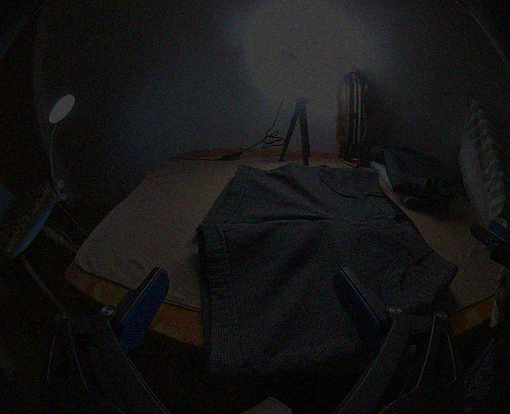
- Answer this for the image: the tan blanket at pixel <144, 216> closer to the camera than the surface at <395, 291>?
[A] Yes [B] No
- B
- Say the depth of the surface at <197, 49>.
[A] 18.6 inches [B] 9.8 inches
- A
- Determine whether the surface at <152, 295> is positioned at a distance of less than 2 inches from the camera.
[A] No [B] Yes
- A
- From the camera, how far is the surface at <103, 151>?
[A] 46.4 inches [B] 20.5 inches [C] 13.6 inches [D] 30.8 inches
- D
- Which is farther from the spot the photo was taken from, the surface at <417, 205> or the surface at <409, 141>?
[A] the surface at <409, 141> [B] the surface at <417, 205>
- A
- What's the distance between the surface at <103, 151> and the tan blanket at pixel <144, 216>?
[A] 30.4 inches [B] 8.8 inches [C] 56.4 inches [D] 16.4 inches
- A
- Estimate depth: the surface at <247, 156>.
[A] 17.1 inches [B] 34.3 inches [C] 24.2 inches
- C
